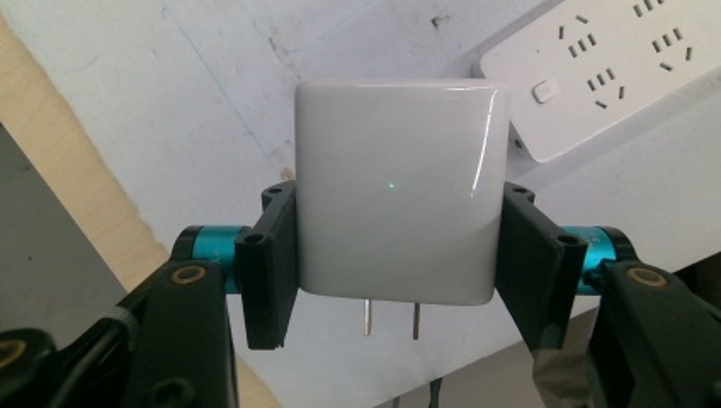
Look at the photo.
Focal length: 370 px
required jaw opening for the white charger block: 5 cm
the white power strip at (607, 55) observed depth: 23 cm
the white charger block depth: 9 cm
